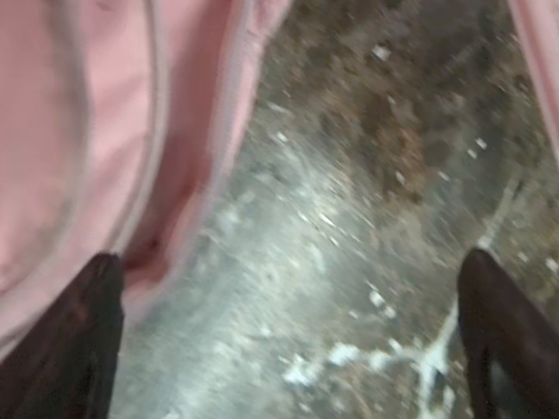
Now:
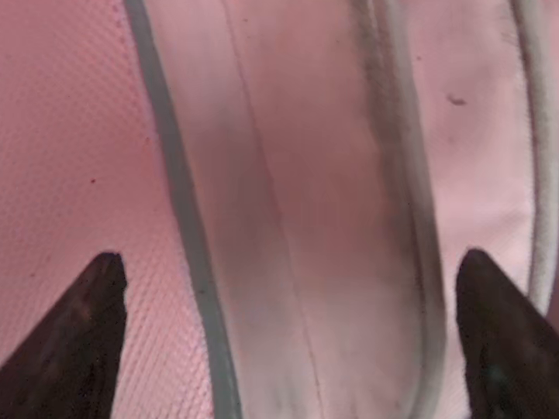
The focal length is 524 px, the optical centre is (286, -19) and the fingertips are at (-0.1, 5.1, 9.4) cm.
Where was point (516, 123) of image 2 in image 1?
[138, 15]
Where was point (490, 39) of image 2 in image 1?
out of view
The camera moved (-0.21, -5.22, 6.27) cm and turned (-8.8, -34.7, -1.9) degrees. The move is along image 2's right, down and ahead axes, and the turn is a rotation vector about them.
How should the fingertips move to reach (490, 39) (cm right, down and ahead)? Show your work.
In image 1: out of view, so can't triangulate
Depth ≈ 10.5 cm
Right of the camera = (x - centre x) * depth / focal length = (490 - 286) * 10.5 / 524 = 4.1 cm
Down from the camera = (y - centre y) * depth / focal length = (39 - (-19)) * 10.5 / 524 = 1.2 cm
Offset = (right, down, depth) - fingertips = (4.1, 1.2, 10.5) - (-0.1, 5.1, 9.4) = (4.2, -3.9, 1.1) cm
Between the fingers? no
